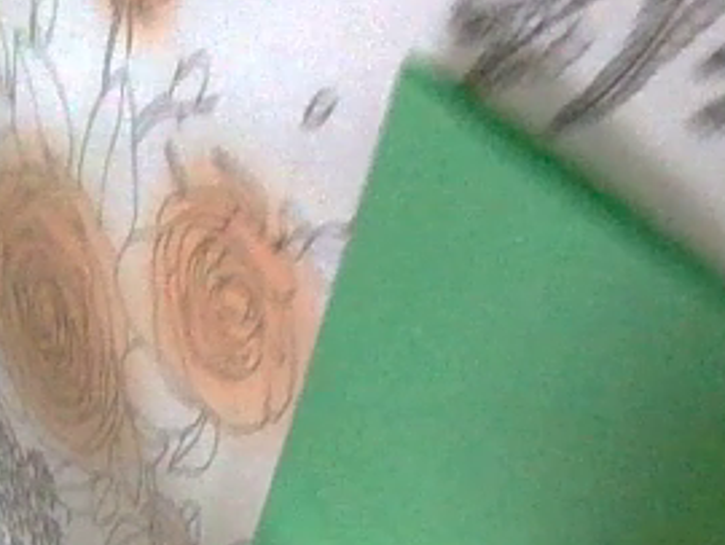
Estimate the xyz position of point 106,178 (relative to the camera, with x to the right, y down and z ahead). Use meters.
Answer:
(-0.029, -0.010, 0.129)

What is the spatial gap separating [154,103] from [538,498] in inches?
2.43

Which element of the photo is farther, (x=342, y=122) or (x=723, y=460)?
(x=342, y=122)

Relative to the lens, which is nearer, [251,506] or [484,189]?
[484,189]

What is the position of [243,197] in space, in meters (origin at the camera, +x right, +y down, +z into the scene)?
(-0.011, -0.007, 0.108)

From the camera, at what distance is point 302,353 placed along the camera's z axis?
0.10m

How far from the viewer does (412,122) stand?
85 mm

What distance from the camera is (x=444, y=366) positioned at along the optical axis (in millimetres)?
87

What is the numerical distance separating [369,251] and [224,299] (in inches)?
1.07

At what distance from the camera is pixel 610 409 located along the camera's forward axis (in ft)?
0.25

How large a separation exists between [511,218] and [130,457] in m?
0.08

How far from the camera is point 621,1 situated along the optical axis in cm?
7.1

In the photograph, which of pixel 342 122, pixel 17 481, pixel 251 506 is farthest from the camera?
pixel 17 481

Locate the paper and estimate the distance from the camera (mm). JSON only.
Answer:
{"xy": [562, 420], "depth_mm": 78}

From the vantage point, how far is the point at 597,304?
0.244ft

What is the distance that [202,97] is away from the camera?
111 mm

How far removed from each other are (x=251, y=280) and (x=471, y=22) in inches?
1.56

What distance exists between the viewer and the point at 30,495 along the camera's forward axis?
0.541ft
